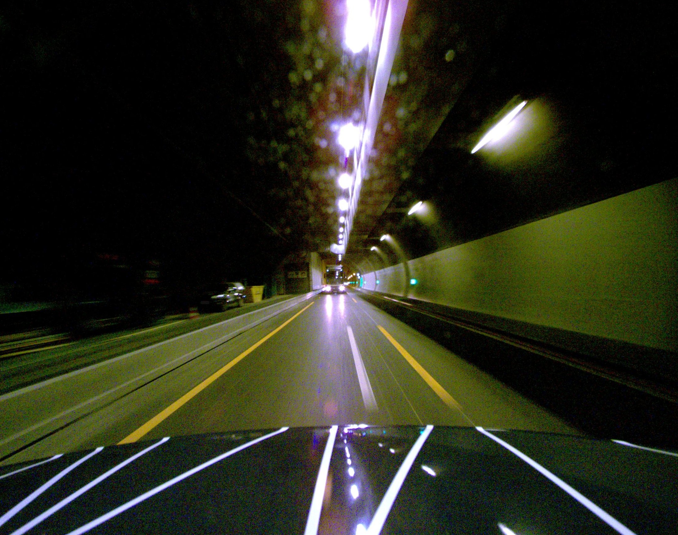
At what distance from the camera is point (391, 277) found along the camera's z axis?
105ft

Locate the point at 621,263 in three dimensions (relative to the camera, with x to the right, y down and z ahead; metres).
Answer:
(5.90, -0.07, 5.99)

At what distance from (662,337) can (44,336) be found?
14315 mm

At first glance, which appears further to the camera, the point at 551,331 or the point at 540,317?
the point at 540,317

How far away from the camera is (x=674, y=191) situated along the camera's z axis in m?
4.94

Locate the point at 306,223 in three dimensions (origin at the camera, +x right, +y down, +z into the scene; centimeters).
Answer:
(-354, -466, 3008)

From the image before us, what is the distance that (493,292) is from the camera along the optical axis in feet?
35.5

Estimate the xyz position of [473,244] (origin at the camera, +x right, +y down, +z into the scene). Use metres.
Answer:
(5.62, -0.92, 11.97)

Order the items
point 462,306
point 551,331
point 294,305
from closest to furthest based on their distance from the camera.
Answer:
point 551,331, point 462,306, point 294,305

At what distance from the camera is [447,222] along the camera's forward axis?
1314 cm

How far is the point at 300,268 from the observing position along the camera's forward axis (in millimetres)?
45146

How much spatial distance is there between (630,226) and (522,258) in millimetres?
3444

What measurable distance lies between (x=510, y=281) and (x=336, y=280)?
97.2ft

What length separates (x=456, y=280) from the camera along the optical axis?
1420cm

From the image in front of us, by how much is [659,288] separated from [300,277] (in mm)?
41610

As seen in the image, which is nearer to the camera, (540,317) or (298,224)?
(540,317)

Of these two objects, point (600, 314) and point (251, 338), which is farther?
point (251, 338)

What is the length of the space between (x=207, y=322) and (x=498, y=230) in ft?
41.4

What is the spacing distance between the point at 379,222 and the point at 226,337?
1637cm

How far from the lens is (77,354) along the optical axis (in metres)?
7.22

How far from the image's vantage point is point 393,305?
18389 mm

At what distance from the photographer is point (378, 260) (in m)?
36.0

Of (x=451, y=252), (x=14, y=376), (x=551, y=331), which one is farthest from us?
(x=451, y=252)
